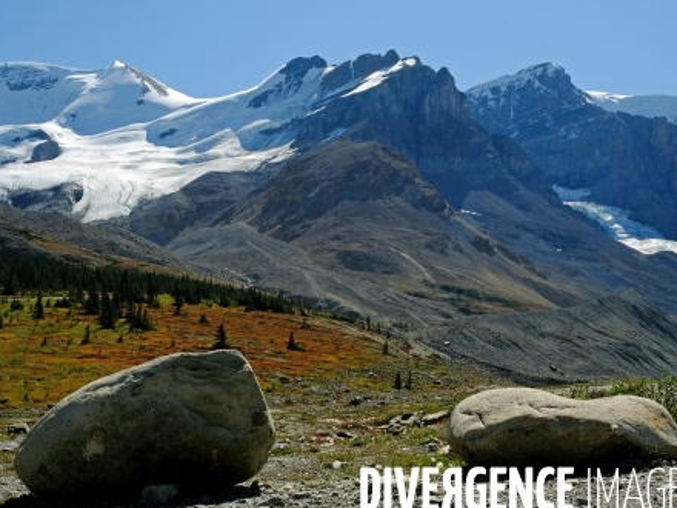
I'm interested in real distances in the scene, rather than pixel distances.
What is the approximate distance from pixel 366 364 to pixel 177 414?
59404 mm

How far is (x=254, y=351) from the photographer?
69.9 metres

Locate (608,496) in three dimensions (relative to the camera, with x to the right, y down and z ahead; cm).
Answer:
(469, 422, 1376)

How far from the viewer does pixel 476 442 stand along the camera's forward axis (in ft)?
55.5

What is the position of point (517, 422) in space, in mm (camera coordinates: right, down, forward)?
(3781, 3565, 16605)

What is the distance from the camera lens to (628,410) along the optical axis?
17.1 metres

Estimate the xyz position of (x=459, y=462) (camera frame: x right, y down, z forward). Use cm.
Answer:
(280, 485, 1818)

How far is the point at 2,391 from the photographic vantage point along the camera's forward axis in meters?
44.0

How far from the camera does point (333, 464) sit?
2034cm

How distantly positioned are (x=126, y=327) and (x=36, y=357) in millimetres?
19961

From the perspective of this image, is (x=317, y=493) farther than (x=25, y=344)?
No

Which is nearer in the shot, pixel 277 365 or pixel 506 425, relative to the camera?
pixel 506 425

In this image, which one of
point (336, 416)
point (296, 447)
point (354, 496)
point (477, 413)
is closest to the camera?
point (354, 496)

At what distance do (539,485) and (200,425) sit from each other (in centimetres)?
670

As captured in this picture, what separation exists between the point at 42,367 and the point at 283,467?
118ft

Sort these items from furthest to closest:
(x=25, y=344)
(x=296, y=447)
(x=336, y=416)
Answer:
(x=25, y=344) > (x=336, y=416) > (x=296, y=447)

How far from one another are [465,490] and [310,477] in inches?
191

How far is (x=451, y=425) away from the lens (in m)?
18.0

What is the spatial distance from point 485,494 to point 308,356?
57732 millimetres

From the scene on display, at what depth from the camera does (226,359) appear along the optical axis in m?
16.9

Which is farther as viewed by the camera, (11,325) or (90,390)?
(11,325)

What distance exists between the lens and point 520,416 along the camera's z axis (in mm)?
16656

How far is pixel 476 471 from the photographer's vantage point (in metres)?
16.6
